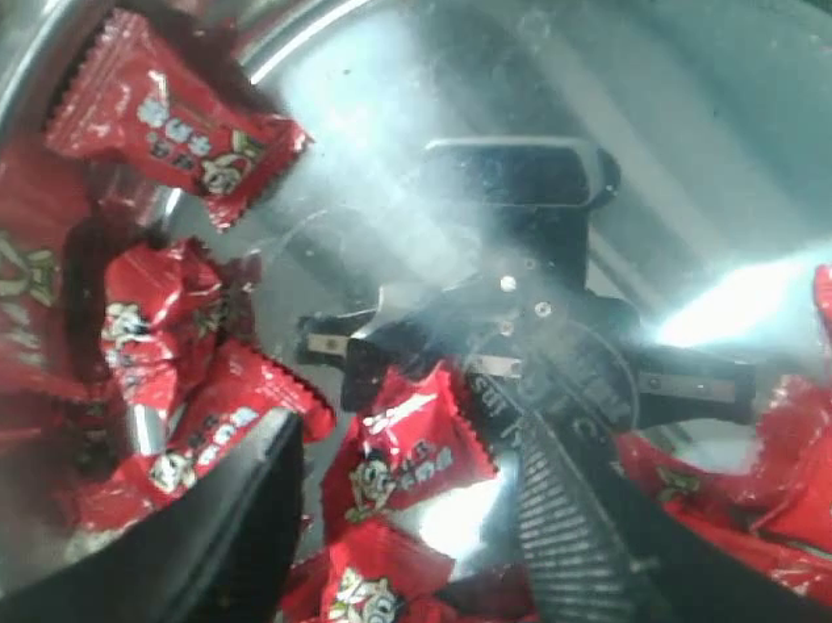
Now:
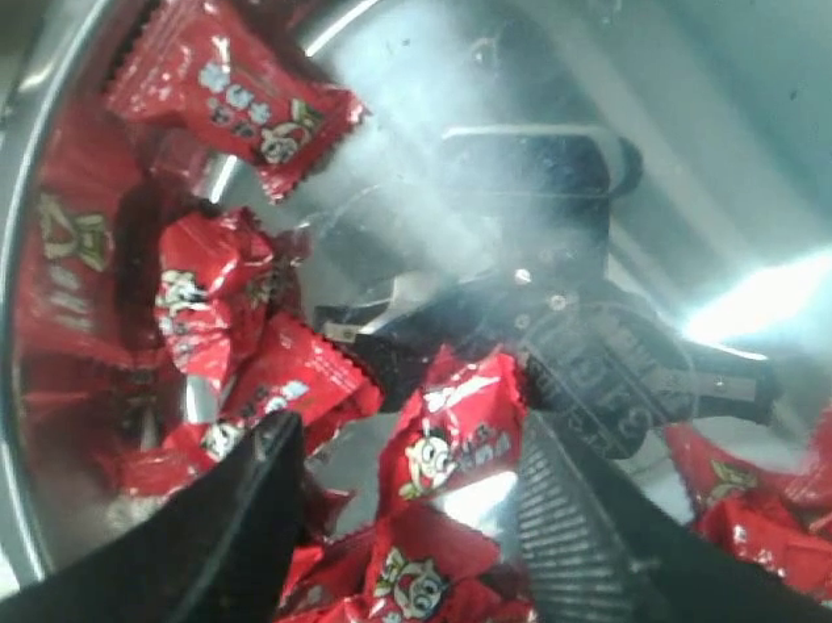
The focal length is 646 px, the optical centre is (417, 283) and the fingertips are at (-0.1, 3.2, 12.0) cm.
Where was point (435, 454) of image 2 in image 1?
[375, 475]
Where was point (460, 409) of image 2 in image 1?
[399, 428]
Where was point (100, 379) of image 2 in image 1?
[54, 413]
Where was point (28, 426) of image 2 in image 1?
out of view
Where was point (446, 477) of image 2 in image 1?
[387, 498]
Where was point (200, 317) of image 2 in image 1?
[145, 348]
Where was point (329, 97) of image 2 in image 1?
[270, 128]
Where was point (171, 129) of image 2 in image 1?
[114, 163]
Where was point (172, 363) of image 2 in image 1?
[120, 395]
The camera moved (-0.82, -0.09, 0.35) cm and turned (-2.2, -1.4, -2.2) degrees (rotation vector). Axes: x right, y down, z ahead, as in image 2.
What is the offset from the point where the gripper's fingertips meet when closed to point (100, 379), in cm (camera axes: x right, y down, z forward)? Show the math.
Match in image 1: (54, 413)
Lens distortion: small
With the camera's turn undone = (54, 413) rotated by (2.2, 1.4, 2.2) degrees = (73, 372)
Disparity in x = 73 - 100 = -27 px
Pixels from centre = 73 - 417 = -344 px
Depth = (focal length × move right - pixels from centre × move ahead) / disparity = (646 × (-0.82) - (-344) × 0.35) / (-27) = (-529.72 - (-120.4)) / (-27) = -409.32 / (-27) = 15.2 cm
Right of the camera = (x - centre x) × depth / focal length = (100 - 417) × 15.2 / 646 = -7.5 cm
Down from the camera = (y - centre y) × depth / focal length = (379 - 283) × 15.2 / 646 = 2.3 cm
Offset = (right, down, depth) - fingertips = (-7.5, 2.3, 15.2) - (-0.1, 3.2, 12.0) = (-7.4, -0.9, 3.2) cm
Would closing now pinch that exact spot? no
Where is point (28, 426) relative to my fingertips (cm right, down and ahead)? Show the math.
Match in image 1: out of view, so can't triangulate
Depth by eye ≈ 12.9 cm
Right of the camera = (x - centre x) × depth / focal length = (28 - 417) × 12.9 / 646 = -7.8 cm
Down from the camera = (y - centre y) × depth / focal length = (426 - 283) × 12.9 / 646 = 2.9 cm
Offset = (right, down, depth) - fingertips = (-7.8, 2.9, 12.9) - (-0.1, 3.2, 12.0) = (-7.7, -0.3, 0.9) cm
Would closing now pinch that exact spot? no
